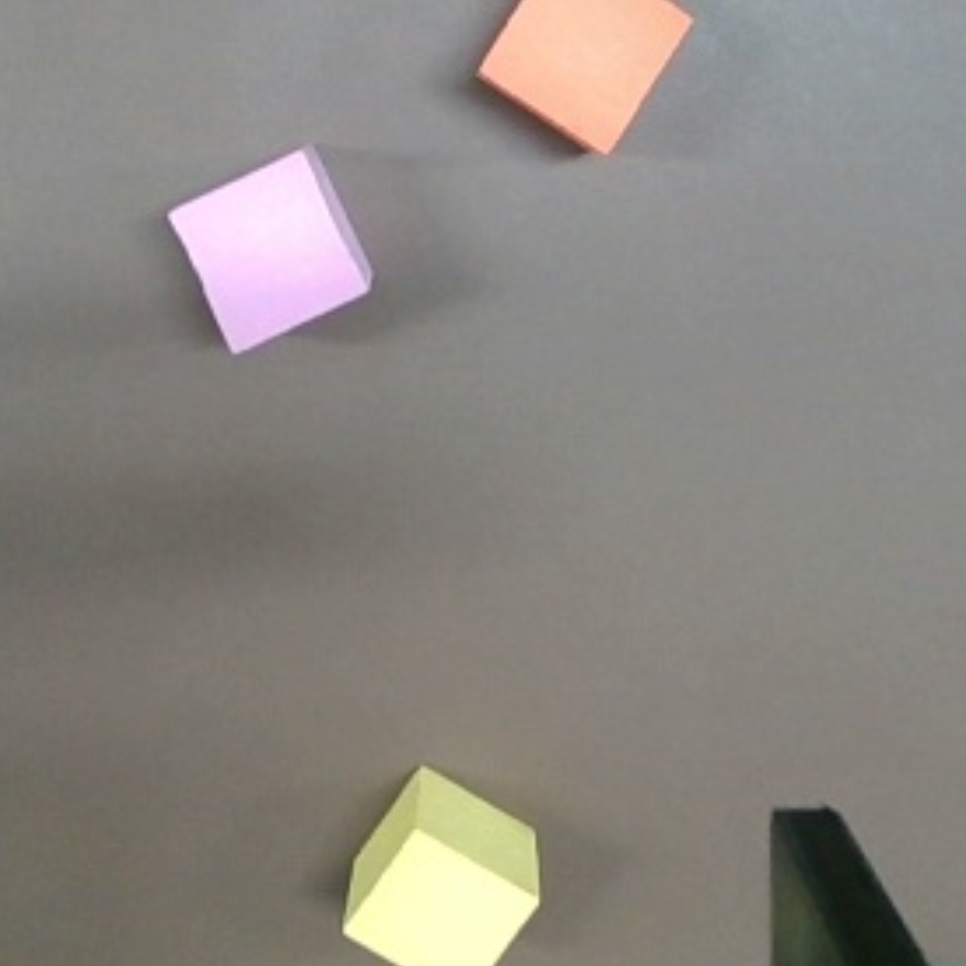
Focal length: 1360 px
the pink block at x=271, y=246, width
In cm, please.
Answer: Approximately 6.1 cm.
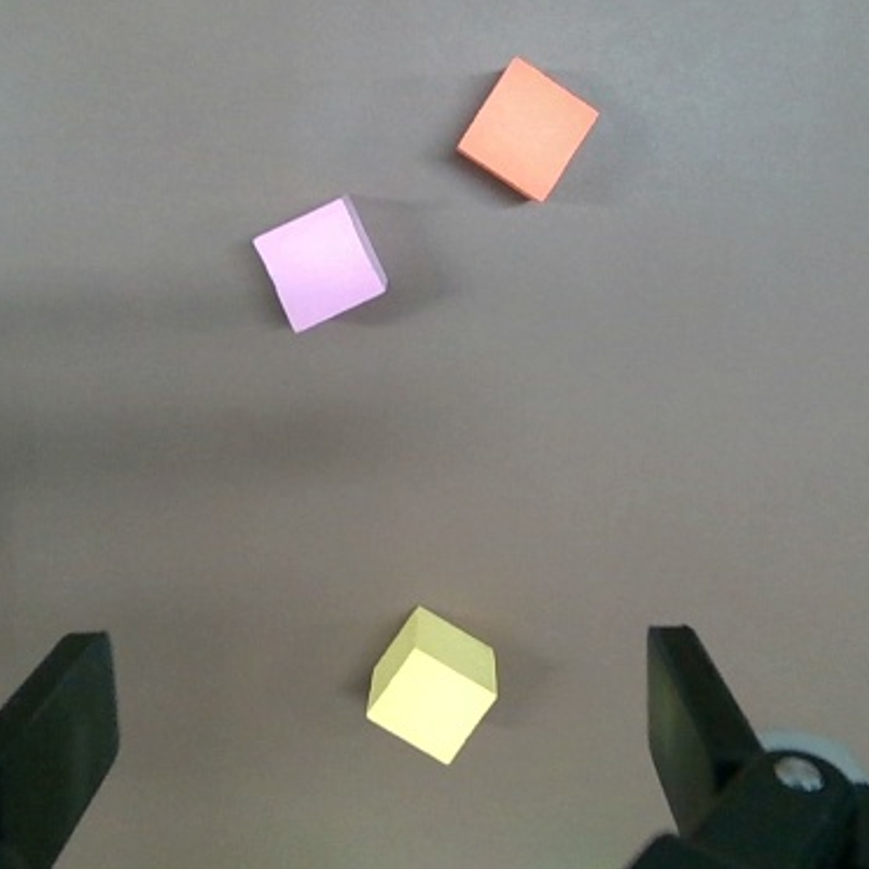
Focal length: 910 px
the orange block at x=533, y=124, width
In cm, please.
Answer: Approximately 5.8 cm.
